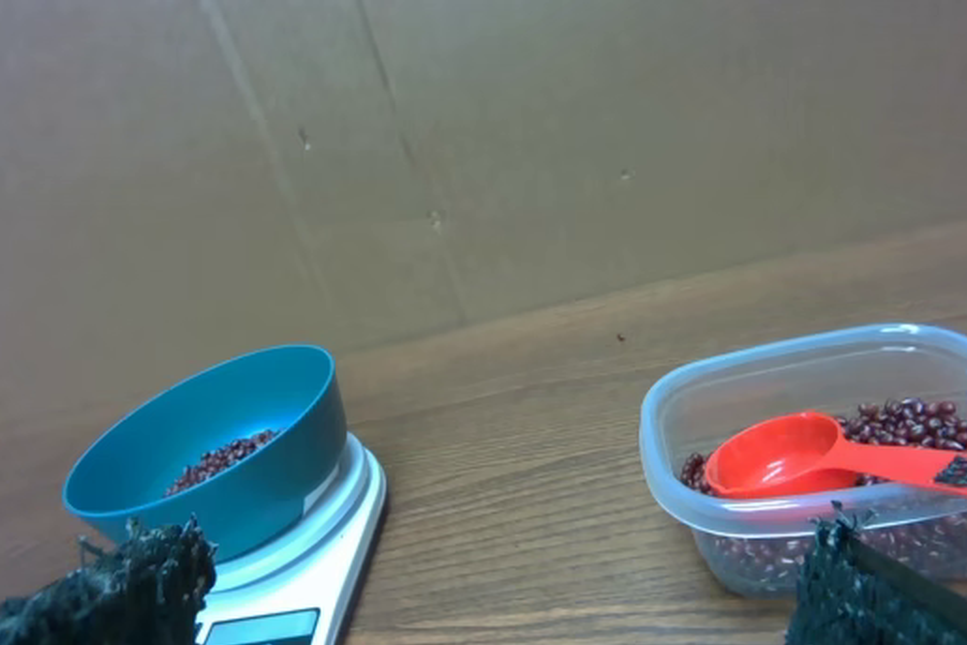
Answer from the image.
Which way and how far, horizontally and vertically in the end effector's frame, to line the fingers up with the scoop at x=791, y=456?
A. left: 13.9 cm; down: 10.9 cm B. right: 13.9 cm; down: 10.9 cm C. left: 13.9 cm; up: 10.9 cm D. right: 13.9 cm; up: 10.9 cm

B.

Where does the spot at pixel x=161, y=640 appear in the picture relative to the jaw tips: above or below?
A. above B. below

B.

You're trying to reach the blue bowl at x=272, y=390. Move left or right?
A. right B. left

B.

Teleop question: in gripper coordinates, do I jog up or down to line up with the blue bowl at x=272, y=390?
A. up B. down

B.

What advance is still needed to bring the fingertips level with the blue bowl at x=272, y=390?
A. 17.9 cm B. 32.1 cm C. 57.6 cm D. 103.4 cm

B.

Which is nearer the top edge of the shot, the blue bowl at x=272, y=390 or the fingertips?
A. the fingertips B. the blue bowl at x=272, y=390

B.

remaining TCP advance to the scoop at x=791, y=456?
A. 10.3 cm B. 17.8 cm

B.

